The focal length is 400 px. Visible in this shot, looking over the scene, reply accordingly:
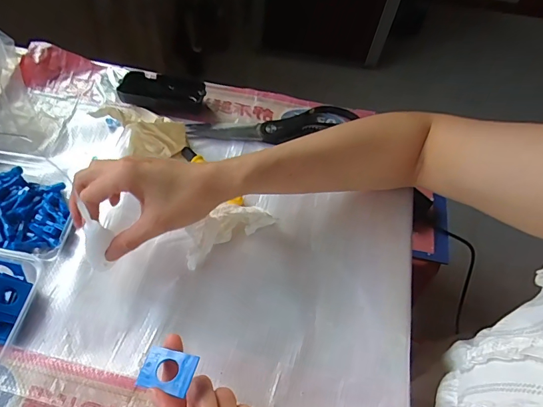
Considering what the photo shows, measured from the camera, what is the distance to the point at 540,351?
0.943 feet

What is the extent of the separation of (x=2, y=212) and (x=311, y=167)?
1.058 ft

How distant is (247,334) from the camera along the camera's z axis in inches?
14.47

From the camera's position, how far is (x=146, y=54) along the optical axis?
1.491m

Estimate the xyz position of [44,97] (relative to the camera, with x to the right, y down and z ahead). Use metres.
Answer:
(-0.309, -0.143, 0.524)

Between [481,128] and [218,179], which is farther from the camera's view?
[481,128]

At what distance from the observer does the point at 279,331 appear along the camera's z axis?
1.231ft

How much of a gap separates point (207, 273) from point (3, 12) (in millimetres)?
1233

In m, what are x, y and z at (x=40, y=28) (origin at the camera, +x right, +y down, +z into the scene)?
(-0.734, -0.548, 1.241)

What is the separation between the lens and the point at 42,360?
13.06 inches

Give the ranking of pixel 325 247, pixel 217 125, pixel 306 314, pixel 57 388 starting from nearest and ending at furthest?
pixel 57 388 < pixel 306 314 < pixel 325 247 < pixel 217 125

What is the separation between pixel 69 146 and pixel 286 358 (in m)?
0.369

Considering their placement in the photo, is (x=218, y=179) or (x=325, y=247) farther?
(x=325, y=247)

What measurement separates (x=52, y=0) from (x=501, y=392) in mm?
1465

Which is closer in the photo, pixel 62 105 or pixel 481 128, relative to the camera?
pixel 481 128

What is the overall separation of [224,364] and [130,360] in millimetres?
87

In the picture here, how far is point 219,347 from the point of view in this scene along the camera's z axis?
356mm

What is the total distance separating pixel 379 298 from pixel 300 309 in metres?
0.082

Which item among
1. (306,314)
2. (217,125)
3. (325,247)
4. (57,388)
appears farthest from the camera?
(217,125)

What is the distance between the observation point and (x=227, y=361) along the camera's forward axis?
1.148 ft

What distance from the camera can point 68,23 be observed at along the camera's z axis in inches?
50.67

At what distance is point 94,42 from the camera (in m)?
1.364

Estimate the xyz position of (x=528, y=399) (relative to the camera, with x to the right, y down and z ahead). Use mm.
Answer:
(171, 133, 272)
